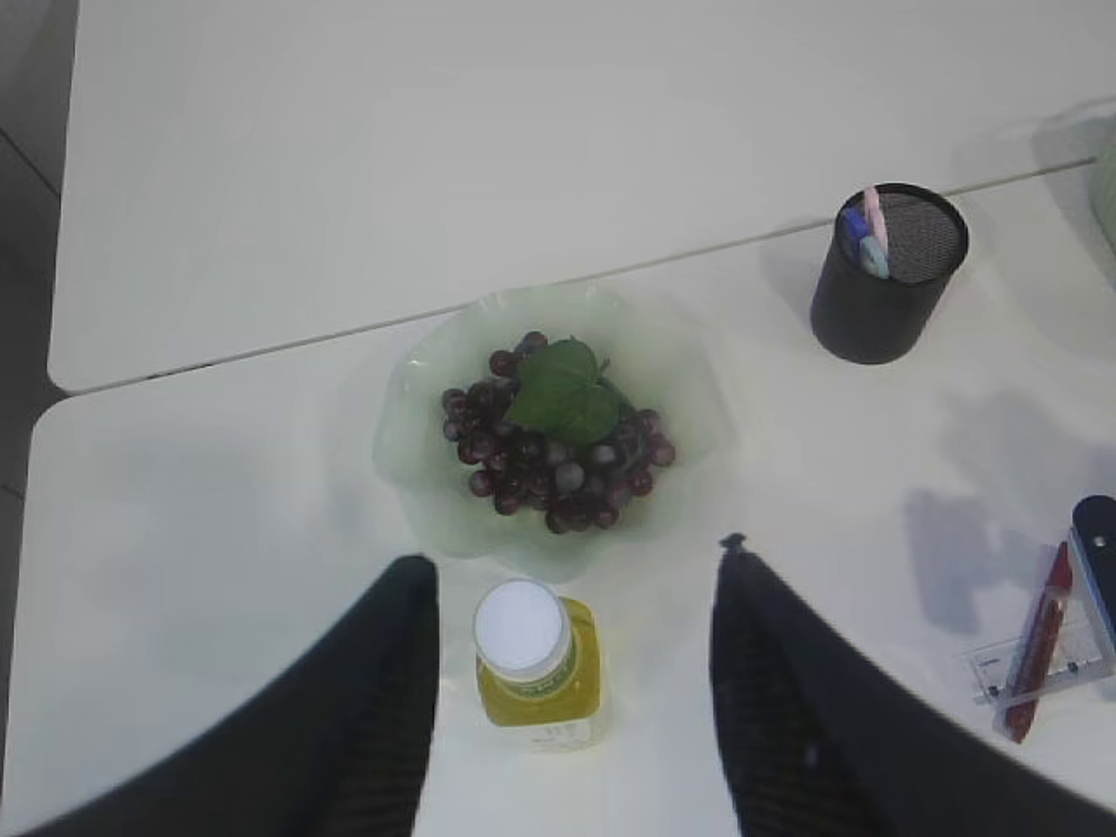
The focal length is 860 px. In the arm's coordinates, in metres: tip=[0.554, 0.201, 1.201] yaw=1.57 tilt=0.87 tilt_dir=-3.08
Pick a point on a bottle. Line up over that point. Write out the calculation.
Bottle: pixel (536, 663)
Where the gripper would land: (619, 804)
Gap right in the image: about -0.030 m
Gap up in the image: about 0.041 m
Image right, in the arm's axes = (cos(yaw), sin(yaw)) = (cos(1.57), sin(1.57)) = (0.001, 1.000)
Image up, in the arm's axes = (-sin(yaw), cos(yaw)) = (-1.000, 0.001)
Move = gap right * image right + gap up * image up = -0.030 * (0.001, 1.000) + 0.041 * (-1.000, 0.001) = (-0.041, -0.030) m
Target = tip + move = (0.554, 0.201) + (-0.041, -0.030) = (0.513, 0.171) m
Length of the move = sqrt((-0.041)^2 + (-0.030)^2) = 0.051 m
Lined up before moving (within 0.02 m)? 0.051 >= 0.02, so no
